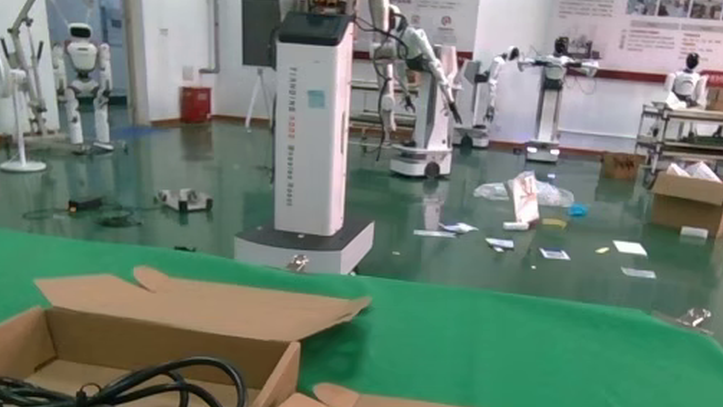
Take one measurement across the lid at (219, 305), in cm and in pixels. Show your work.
Real size ≈ 30.8 cm
Edge pixels: (38, 280), (340, 322)
Size in pixels = √((340 − 38)² + (322 − 280)²) = 305 px
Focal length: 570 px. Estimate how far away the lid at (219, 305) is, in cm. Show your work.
Distance from the camera = focal length × real size ÷ size in pixels = 570 × 30.8 ÷ 305 = 57.6 cm
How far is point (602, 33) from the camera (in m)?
6.316
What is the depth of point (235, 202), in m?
4.384
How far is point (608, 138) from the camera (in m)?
6.615
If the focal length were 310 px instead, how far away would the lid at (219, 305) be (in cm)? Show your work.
Distance from the camera = focal length × real size ÷ size in pixels = 310 × 30.8 ÷ 305 = 31.3 cm
